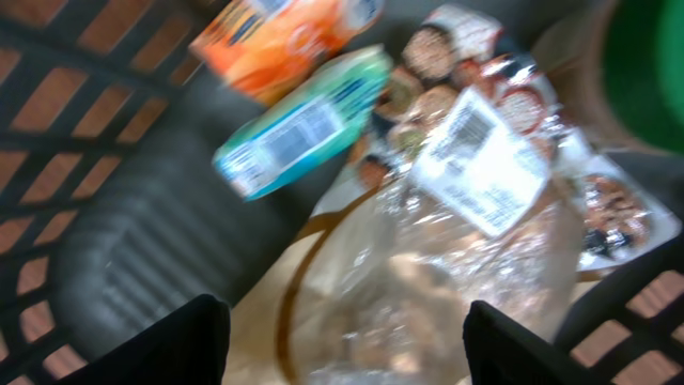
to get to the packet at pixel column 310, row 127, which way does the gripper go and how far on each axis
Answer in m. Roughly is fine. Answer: Left by 0.01 m, up by 0.04 m and forward by 0.06 m
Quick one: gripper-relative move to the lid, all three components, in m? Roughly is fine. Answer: Right by 0.09 m, up by 0.07 m and forward by 0.04 m
